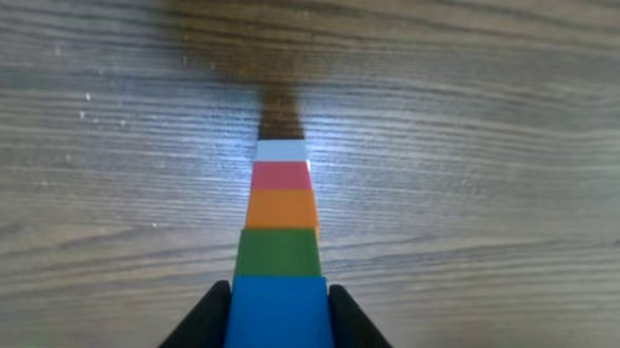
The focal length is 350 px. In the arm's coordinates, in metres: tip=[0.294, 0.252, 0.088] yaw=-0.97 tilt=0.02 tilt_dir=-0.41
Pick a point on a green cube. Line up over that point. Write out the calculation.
Green cube: at (277, 250)
Spot straight below the gripper: (277, 161)
Offset right in the image ~ 0.000 m
Offset up in the image ~ 0.012 m (measured in the arm's xy plane; from this camera angle, the point appears below the landing spot)
Image right, in the arm's axes = (cos(yaw), sin(yaw)) = (cos(-0.97), sin(-0.97)) = (0.565, -0.825)
Image up, in the arm's axes = (-sin(yaw), cos(yaw)) = (0.825, 0.565)
Move = offset right * image right + offset up * image up = 0.000 * (0.565, -0.825) + 0.012 * (0.825, 0.565) = (0.010, 0.007) m
Goal = tip + move = (0.294, 0.252) + (0.010, 0.007) = (0.304, 0.259) m
Length of the move = sqrt(0.010**2 + 0.007**2) = 0.012 m
Already lined up (within 0.02 m)? 0.012 < 0.02, so yes
